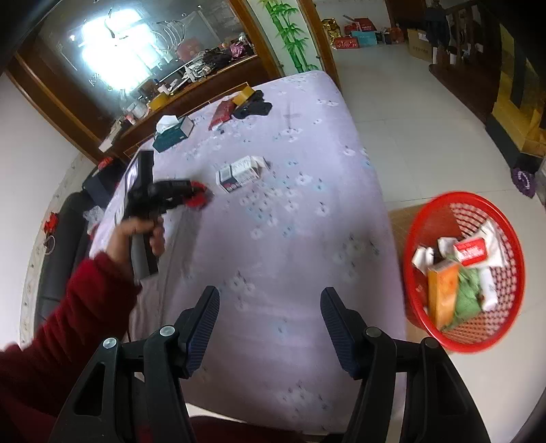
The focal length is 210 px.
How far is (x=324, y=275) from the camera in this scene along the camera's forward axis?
0.821 feet

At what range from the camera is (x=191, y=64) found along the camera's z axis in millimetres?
693

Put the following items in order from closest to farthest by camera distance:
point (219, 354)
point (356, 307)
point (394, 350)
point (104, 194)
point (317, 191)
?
point (394, 350), point (356, 307), point (219, 354), point (317, 191), point (104, 194)

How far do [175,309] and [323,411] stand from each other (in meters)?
0.28

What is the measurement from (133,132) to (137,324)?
43.63 inches

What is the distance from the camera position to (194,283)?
33.1cm

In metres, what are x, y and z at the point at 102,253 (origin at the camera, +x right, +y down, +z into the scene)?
(-0.258, 0.028, 0.248)

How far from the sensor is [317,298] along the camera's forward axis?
0.791 ft

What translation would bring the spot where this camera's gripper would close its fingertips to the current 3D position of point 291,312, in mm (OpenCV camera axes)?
(27, 59, 117)

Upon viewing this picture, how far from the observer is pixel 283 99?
498 mm

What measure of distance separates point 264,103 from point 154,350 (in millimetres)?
577

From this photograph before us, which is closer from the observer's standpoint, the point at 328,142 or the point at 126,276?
the point at 126,276

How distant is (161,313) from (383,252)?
373 millimetres

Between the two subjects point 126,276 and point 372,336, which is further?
point 126,276

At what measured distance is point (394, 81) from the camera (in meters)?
1.49

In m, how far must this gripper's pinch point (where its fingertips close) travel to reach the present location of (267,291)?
0.15

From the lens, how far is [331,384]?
0.598ft

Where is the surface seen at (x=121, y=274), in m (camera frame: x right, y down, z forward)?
(-0.222, 0.058, 0.254)

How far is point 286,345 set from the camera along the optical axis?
228 millimetres

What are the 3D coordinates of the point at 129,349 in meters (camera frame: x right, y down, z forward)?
(-0.059, 0.048, 0.064)

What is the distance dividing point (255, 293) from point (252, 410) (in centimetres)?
16.6

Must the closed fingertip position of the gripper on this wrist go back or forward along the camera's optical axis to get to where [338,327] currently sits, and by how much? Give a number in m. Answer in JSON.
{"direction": "back", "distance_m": 0.044}

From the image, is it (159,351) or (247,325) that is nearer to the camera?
(159,351)

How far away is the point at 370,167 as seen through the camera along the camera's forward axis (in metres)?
0.30

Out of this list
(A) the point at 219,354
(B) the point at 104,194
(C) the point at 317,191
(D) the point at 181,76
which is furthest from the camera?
(B) the point at 104,194

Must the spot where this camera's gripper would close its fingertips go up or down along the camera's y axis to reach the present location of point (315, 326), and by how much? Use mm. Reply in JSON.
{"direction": "down", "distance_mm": 70}

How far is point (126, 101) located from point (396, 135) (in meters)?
1.87
